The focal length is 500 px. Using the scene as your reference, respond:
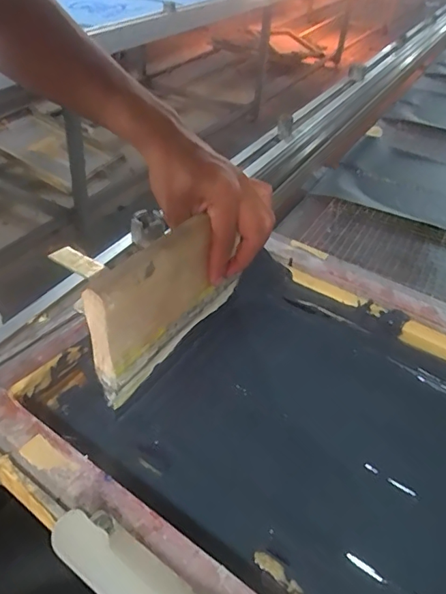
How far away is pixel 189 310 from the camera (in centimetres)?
43.1

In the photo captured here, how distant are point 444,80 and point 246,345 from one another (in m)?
1.118

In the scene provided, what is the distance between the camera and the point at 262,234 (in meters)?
0.452

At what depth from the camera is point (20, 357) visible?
0.401 m

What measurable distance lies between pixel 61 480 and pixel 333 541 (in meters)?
0.182

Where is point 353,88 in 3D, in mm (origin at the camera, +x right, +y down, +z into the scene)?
(283, -451, 1070)

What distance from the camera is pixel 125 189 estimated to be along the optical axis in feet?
7.366

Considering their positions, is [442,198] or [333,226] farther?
[442,198]

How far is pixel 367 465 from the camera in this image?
0.399 metres

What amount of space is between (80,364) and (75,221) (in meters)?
1.637

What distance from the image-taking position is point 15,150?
2.280m

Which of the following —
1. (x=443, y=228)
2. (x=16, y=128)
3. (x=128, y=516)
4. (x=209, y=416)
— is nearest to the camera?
(x=128, y=516)

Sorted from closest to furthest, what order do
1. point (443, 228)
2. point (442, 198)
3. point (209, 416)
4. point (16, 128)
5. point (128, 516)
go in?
point (128, 516) → point (209, 416) → point (443, 228) → point (442, 198) → point (16, 128)

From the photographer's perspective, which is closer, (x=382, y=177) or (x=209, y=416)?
(x=209, y=416)

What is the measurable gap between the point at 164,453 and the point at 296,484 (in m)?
0.098

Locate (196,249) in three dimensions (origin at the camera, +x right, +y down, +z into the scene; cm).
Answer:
(-2.2, -3.9, 40.8)

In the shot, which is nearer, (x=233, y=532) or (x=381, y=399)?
(x=233, y=532)

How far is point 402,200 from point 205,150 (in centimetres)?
43.4

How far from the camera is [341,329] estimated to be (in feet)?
1.706

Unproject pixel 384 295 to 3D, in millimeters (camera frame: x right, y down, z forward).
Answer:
(169, -2, 534)

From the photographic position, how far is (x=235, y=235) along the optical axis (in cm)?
43.9

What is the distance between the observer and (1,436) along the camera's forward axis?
0.346 meters

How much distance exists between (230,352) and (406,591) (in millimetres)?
232
